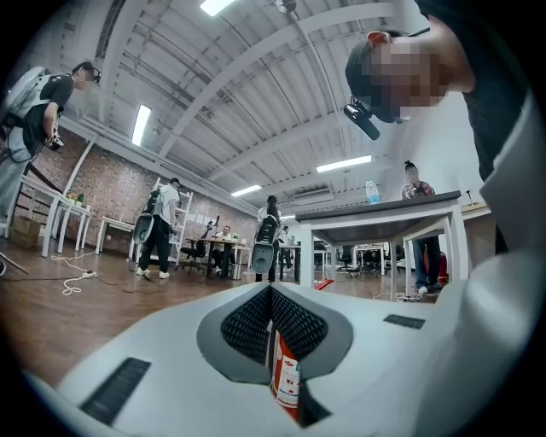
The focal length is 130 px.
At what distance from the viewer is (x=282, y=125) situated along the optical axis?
87.43 inches

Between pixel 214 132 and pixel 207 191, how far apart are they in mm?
2160

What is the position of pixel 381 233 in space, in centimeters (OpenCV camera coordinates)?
(80.9, 11.5, 78.3)

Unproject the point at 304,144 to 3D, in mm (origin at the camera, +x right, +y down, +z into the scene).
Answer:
(724, -1671, 2662)

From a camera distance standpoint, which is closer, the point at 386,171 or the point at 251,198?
the point at 386,171

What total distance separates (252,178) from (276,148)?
1842 mm

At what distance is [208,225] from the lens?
2883 mm

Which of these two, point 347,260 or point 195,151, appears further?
point 347,260

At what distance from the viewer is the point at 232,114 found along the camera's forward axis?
198.8 cm

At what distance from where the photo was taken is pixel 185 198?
306.9cm

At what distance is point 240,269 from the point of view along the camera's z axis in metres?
2.456

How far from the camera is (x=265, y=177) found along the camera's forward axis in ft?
13.276

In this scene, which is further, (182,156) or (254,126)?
(182,156)

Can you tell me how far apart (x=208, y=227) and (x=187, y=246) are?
121.2cm

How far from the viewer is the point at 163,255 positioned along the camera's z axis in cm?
154.5

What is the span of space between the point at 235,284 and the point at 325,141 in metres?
3.347

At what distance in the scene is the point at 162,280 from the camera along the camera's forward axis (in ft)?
4.598
